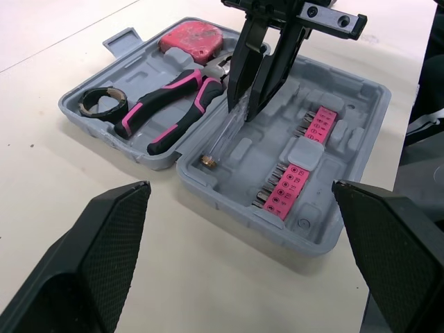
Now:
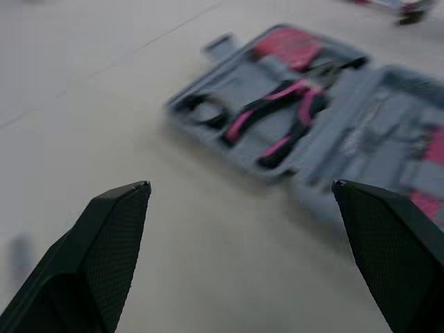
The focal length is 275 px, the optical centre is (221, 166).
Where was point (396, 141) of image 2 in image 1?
[282, 122]
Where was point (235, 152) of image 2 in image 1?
[130, 141]
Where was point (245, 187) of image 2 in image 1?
[139, 174]
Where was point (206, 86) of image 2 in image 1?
[107, 80]
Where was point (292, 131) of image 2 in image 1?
[185, 117]
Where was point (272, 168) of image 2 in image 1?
[161, 154]
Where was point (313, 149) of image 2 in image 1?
[202, 133]
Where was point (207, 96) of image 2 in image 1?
[107, 89]
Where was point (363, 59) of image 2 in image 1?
[264, 48]
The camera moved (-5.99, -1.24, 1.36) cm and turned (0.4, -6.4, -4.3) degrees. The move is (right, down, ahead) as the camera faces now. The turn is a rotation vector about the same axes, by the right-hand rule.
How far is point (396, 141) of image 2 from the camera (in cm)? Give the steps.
Match in image 1: (282, 122)
Lens distortion: small
With the camera's turn undone = (282, 122) rotated by (-0.4, 6.4, 4.3) degrees = (318, 129)
Disparity in x = 318 - 396 = -78 px
Pixels from centre = 318 - 221 = 97 px
Depth = (focal length * move right - pixels from centre * move ahead) / disparity = (275 * (-5.99) - 97 * 1.36) / (-78) = (-1647.25 - 131.92) / (-78) = -1779.17 / (-78) = 22.8 cm
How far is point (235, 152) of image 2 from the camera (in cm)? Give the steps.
Match in image 1: (130, 141)
Lens distortion: small
With the camera's turn undone = (130, 141) rotated by (-0.4, 6.4, 4.3) degrees = (165, 138)
Disparity in x = 165 - 235 = -70 px
Pixels from centre = 165 - 221 = -56 px
Depth = (focal length * move right - pixels from centre * move ahead) / disparity = (275 * (-5.99) - (-56) * 1.36) / (-70) = (-1647.25 - (-76.16)) / (-70) = -1571.09 / (-70) = 22.4 cm
